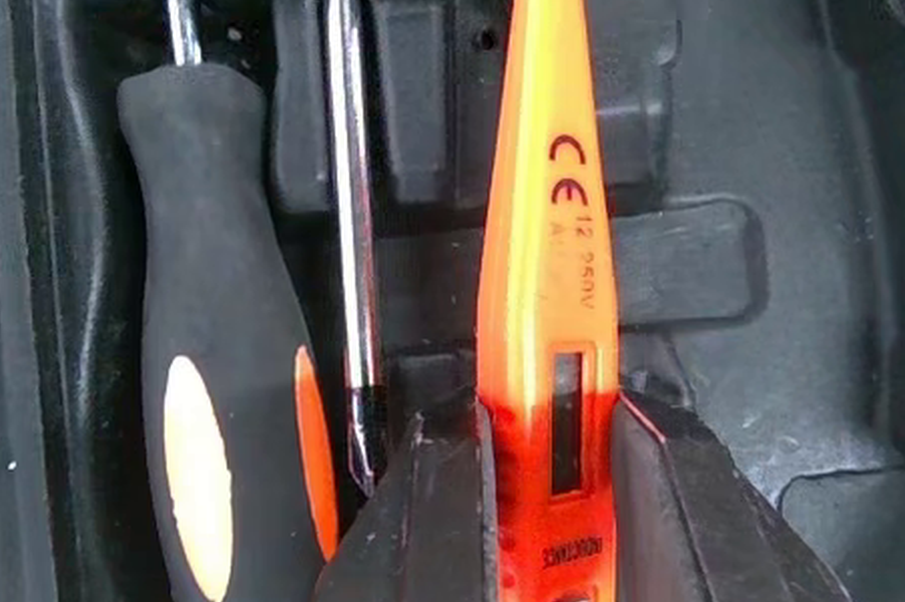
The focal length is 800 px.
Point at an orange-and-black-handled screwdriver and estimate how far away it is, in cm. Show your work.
Position in the image: (223, 476)
Edges: (144, 298), (289, 279)
Apparent size = sqrt((289 - 144)**2 + (298 - 279)**2) = 146 px
Actual size ~ 1.9 cm
Depth = focal length * actual size / apparent size = 800 * 1.9 / 146 = 10.4 cm
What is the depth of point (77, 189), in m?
0.104
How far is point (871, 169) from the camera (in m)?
0.123
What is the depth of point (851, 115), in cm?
12.3
